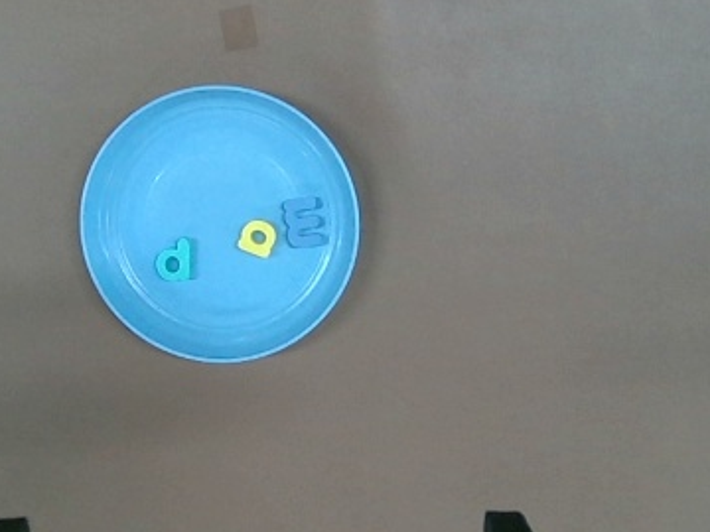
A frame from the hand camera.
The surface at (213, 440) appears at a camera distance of 585 millimeters.
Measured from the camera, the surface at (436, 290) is 577 millimeters away.
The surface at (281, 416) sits 585 millimeters from the camera.
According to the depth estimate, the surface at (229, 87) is 518 millimeters from the camera.
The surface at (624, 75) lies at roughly 561 millimeters from the camera.
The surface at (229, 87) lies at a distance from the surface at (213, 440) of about 266 millimeters.
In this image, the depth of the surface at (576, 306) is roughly 586 millimeters.
